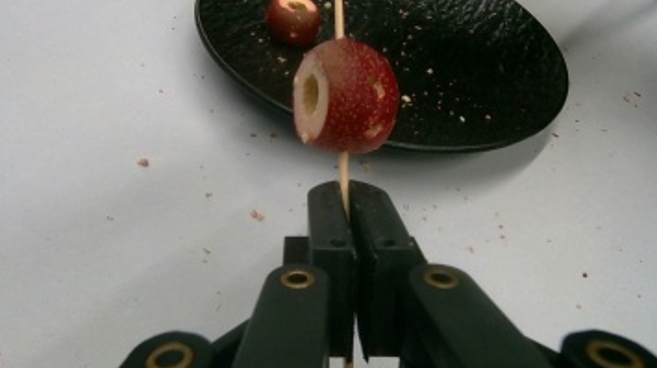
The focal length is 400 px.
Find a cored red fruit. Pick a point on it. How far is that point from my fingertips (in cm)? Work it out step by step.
Where the fingertips would meet: at (338, 215), depth ~ 11.2 cm
Cored red fruit: at (347, 91), depth ~ 8.1 cm
Forward = object depth - fingertip depth = 8.1 - 11.2 = -3.1 cm
Right of the fingertips ~ -0.1 cm
Down from the fingertips ~ -2.7 cm
Distance = sqrt(forward**2 + right**2 + down**2) = sqrt((-3.1)**2 + (-0.1)**2 + (-2.7)**2) = 4.1 cm
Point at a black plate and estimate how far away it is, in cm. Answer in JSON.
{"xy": [472, 52], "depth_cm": 24.0}
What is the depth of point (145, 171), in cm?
16.8
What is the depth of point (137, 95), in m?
0.196
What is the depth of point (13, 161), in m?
0.162
